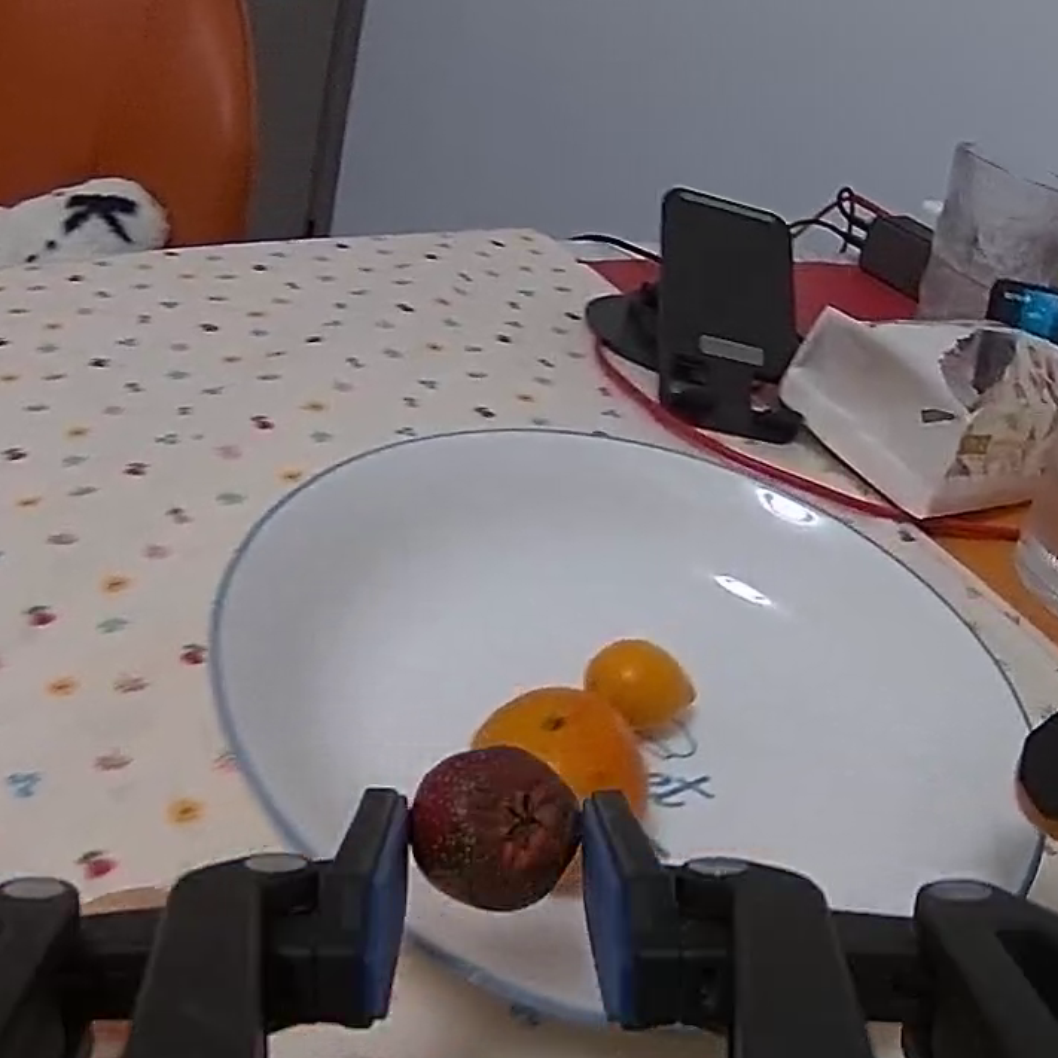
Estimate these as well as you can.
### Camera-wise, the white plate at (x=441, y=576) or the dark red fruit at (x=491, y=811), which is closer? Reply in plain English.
Weighing the white plate at (x=441, y=576) against the dark red fruit at (x=491, y=811) for camera distance, the nearer is the dark red fruit.

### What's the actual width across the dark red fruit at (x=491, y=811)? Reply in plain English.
The physical width of the dark red fruit at (x=491, y=811) comes out to 2.3 centimeters.

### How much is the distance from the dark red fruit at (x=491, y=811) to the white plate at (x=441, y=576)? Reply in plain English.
The white plate at (x=441, y=576) lies at a distance from the dark red fruit at (x=491, y=811) of about 16.5 centimeters.

